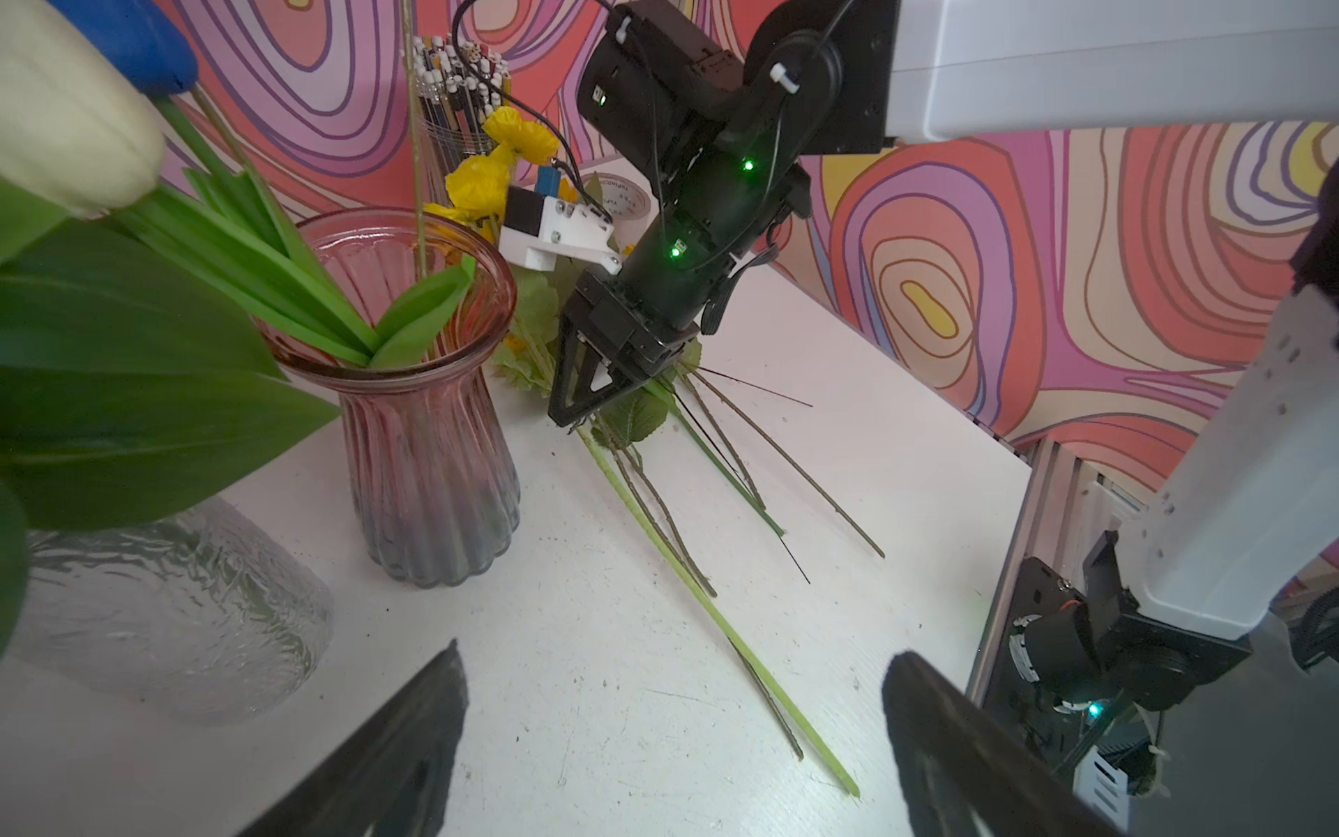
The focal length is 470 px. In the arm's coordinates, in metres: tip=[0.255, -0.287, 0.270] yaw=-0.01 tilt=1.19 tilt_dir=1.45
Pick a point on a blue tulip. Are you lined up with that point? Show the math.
Blue tulip: pixel (132, 33)
Going straight down, the gripper lands at: (561, 783)
Error right in the image ~ -0.156 m
Error up in the image ~ 0.127 m
Image right, in the arm's axes = (cos(yaw), sin(yaw)) = (cos(-0.01), sin(-0.01)) = (1.000, -0.010)
Image up, in the arm's axes = (-sin(yaw), cos(yaw)) = (0.010, 1.000)
Move = error right * image right + error up * image up = -0.156 * (1.000, -0.010) + 0.127 * (0.010, 1.000) = (-0.155, 0.129) m
Target = tip + move = (0.255, -0.287) + (-0.155, 0.129) = (0.100, -0.158) m
Length of the move = sqrt((-0.155)**2 + 0.129**2) = 0.202 m
Lined up (within 0.02 m)? 0.202 >= 0.02, so no
